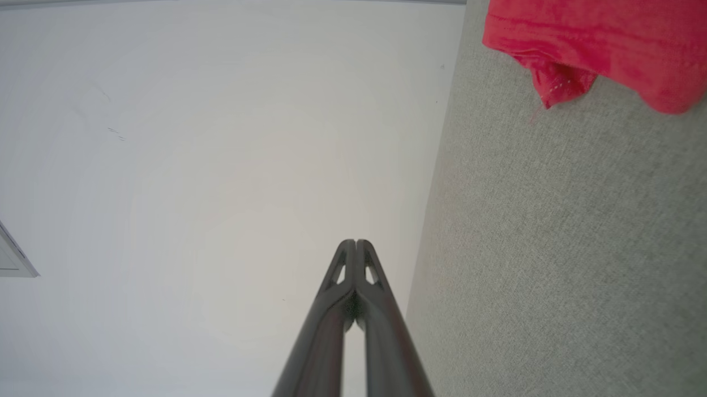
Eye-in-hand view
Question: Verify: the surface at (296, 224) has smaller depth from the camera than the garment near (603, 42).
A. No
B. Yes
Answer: A. No

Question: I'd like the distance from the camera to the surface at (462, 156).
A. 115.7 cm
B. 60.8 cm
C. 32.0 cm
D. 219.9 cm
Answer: C. 32.0 cm

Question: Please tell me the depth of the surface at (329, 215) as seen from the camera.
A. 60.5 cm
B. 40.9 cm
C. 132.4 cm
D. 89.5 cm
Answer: A. 60.5 cm

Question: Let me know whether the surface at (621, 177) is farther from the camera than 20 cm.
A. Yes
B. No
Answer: B. No

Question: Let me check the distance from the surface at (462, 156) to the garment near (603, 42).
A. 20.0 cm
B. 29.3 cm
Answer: A. 20.0 cm

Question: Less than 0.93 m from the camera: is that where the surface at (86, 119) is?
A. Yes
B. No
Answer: A. Yes

